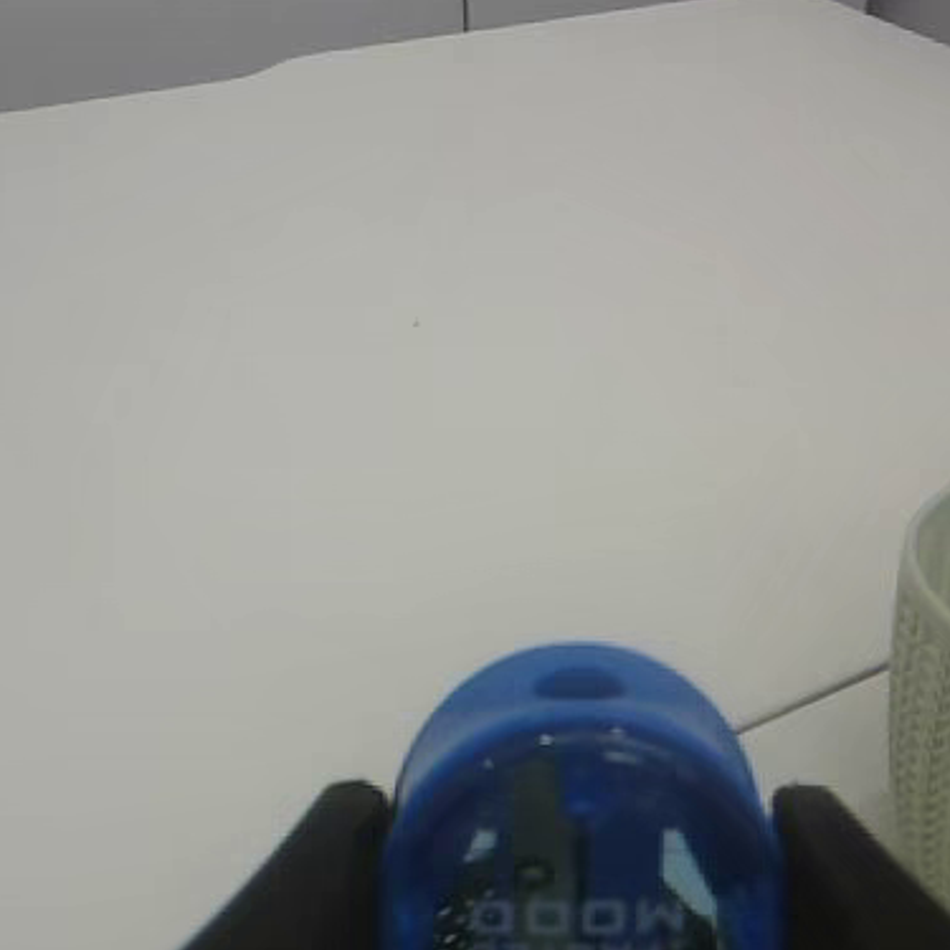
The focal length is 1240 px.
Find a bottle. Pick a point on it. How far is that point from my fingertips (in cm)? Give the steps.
Where the fingertips would meet: at (581, 877), depth ≈ 12.0 cm
Bottle: at (581, 867), depth ≈ 10.7 cm
Forward = object depth - fingertip depth = 10.7 - 12.0 = -1.3 cm
Right of the fingertips ≈ 0.0 cm
Down from the fingertips ≈ -0.4 cm
Straight-line distance = sqrt(forward^2 + right^2 + down^2) = sqrt((-1.3)^2 + 0.0^2 + (-0.4)^2) = 1.4 cm
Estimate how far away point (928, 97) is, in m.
0.754
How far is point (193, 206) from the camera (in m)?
0.609
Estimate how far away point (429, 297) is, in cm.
54.0
